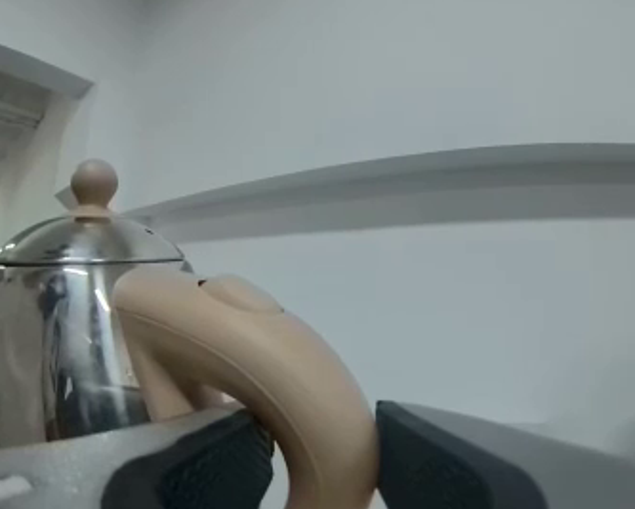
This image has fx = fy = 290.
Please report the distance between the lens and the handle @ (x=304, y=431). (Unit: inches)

It's 3.1 inches away.

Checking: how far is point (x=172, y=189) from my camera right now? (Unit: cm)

Depth: 99.6 centimetres.

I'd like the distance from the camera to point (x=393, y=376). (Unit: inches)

It's about 31.5 inches away.

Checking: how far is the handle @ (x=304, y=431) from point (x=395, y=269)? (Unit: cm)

Approximately 76.4 centimetres.

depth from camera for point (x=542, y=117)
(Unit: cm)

About 52.0 centimetres.

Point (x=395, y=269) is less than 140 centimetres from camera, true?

yep

